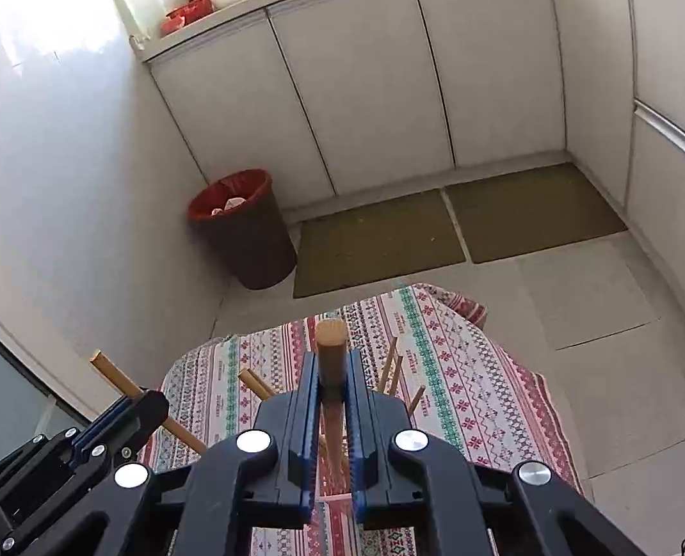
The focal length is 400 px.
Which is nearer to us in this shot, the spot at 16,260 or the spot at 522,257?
The spot at 16,260
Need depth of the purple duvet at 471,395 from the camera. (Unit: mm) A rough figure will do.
Purple duvet not visible
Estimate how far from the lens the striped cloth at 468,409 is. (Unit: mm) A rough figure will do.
468 millimeters
